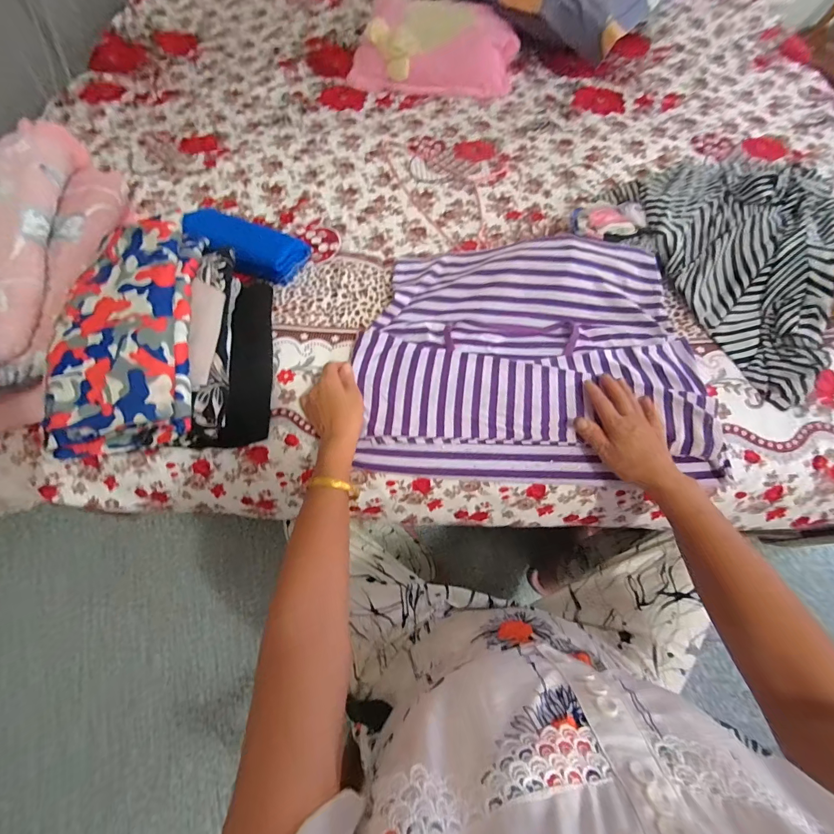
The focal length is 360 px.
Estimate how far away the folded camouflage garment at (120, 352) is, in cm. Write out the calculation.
Edge pixels: (129, 225), (112, 452)
Real size ≈ 26.8 cm
Apparent size = √((129 − 112)² + (452 − 225)²) = 228 px
Distance = focal length × real size / apparent size = 360 × 26.8 / 228 = 42.3 cm
